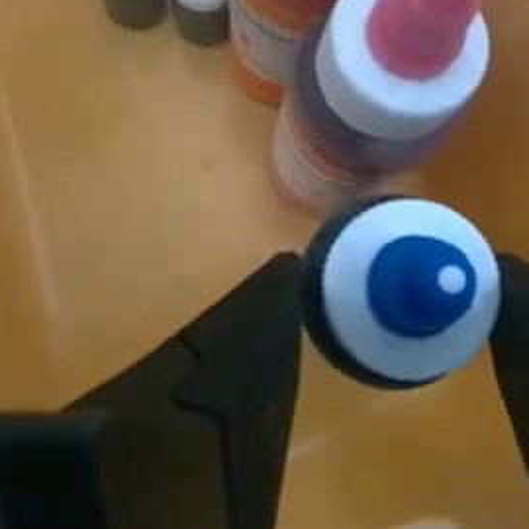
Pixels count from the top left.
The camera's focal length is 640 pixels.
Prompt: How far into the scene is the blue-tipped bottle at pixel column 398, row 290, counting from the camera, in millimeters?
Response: 85

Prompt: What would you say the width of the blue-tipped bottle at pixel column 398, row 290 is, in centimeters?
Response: 2.8

